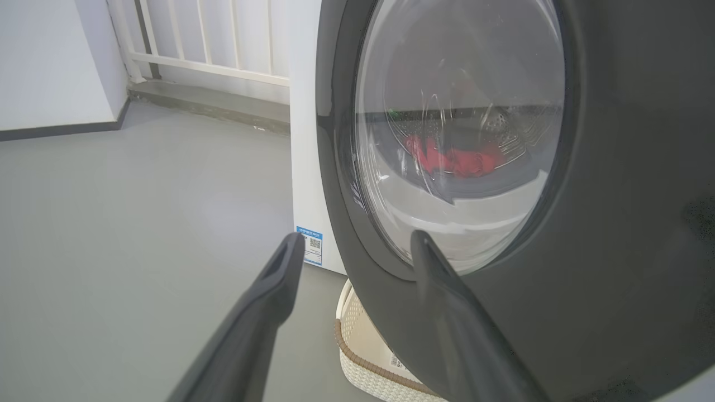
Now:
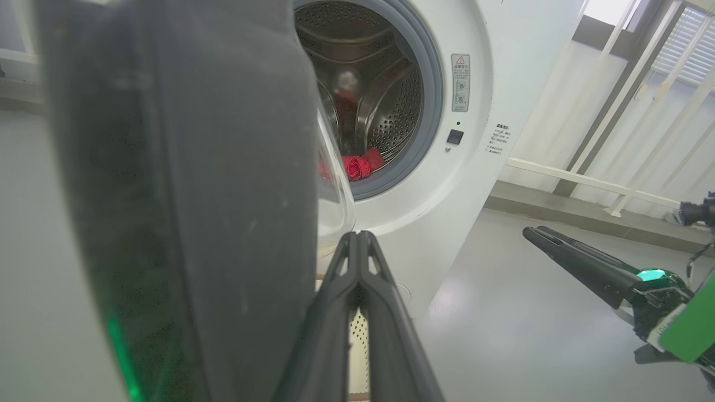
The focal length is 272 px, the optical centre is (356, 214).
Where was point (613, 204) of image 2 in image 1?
out of view
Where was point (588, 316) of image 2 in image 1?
out of view
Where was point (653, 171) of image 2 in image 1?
out of view
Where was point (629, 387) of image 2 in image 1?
out of view
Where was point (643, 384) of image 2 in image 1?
out of view
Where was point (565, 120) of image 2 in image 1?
out of view
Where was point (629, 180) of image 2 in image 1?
out of view
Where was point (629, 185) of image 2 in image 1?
out of view
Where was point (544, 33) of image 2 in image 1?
out of view
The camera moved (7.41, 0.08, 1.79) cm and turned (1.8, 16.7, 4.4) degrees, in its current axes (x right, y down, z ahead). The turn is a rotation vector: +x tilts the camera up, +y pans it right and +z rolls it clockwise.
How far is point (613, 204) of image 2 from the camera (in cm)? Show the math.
Match in image 1: out of view, so can't triangulate
Depth ≈ 141.1 cm
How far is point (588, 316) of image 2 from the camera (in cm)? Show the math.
Match in image 1: out of view, so can't triangulate
Depth ≈ 85.1 cm
